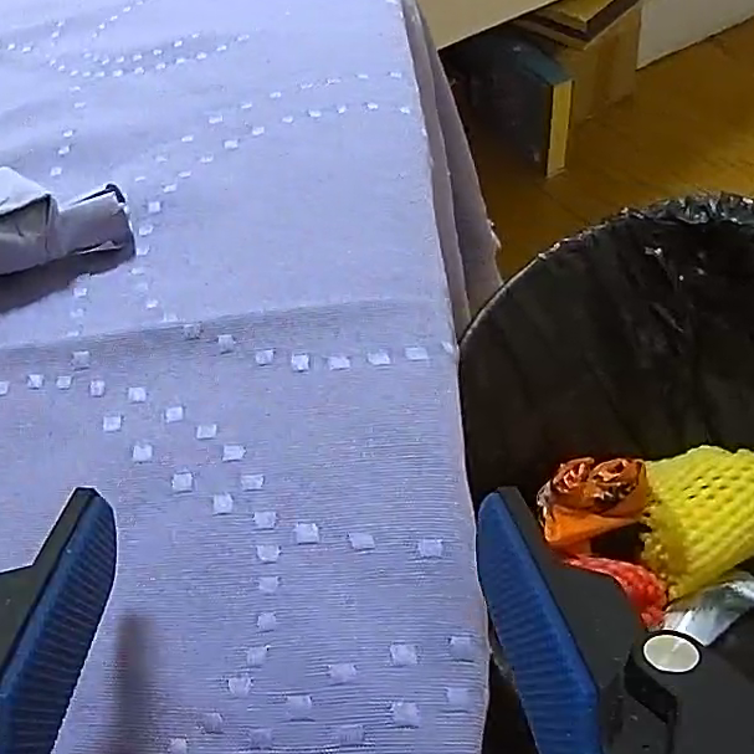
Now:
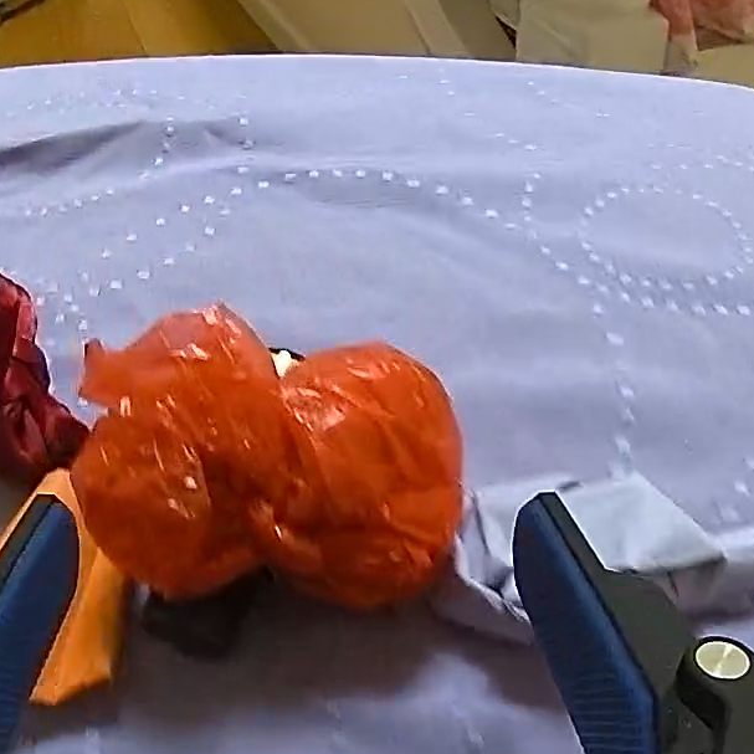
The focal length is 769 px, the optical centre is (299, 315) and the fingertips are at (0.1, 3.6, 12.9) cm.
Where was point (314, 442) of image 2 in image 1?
out of view
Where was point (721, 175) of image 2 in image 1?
out of view
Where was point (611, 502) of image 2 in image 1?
out of view
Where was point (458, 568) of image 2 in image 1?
out of view
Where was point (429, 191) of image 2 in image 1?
out of view
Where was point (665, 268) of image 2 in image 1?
[142, 46]
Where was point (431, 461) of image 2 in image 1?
out of view
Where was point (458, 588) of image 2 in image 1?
out of view
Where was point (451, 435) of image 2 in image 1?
out of view
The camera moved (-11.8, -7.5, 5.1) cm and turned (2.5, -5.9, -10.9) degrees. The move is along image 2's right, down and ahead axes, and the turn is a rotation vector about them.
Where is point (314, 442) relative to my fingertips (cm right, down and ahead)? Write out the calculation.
In image 1: out of view, so can't triangulate
Depth ~ 12.8 cm
Right of the camera = (x - centre x) * depth / focal length = (314 - 299) * 12.8 / 769 = 0.2 cm
Down from the camera = (y - centre y) * depth / focal length = (442 - 315) * 12.8 / 769 = 2.1 cm
Offset = (right, down, depth) - fingertips = (0.2, 2.1, 12.8) - (0.1, 3.6, 12.9) = (0.1, -1.5, -0.1) cm
Between the fingers? maybe
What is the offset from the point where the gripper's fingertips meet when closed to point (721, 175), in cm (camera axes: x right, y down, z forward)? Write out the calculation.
In image 1: out of view, so can't triangulate
Depth ~ 23.6 cm
Right of the camera ~ 14.7 cm
Down from the camera ~ -4.9 cm
Offset = (right, down, depth) - fingertips = (14.7, -4.9, 23.6) - (0.1, 3.6, 12.9) = (14.6, -8.5, 10.7) cm
Between the fingers? no
